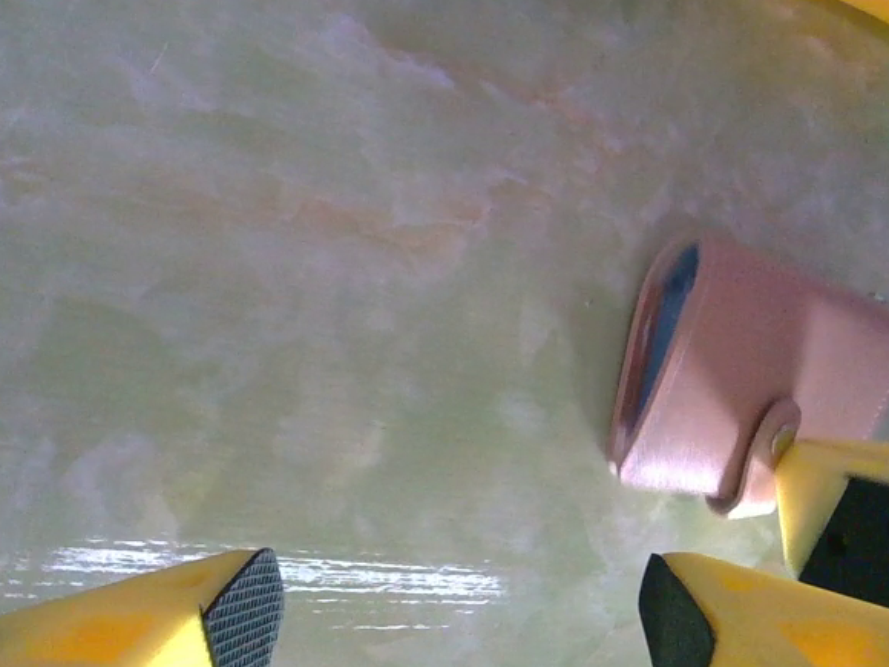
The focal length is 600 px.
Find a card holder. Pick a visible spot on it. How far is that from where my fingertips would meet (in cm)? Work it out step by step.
Where the fingertips would meet: at (462, 545), depth: about 9.5 cm
Card holder: at (750, 353), depth: about 18.1 cm
Ahead = object depth - fingertip depth = 18.1 - 9.5 = 8.6 cm
Right of the fingertips: about 8.8 cm
Down from the fingertips: about -3.1 cm
Straight-line distance = sqrt(ahead^2 + right^2 + down^2) = sqrt(8.6^2 + 8.8^2 + (-3.1)^2) = 12.7 cm
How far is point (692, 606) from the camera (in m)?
0.081
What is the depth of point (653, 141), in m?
0.187
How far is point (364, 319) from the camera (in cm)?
15.6
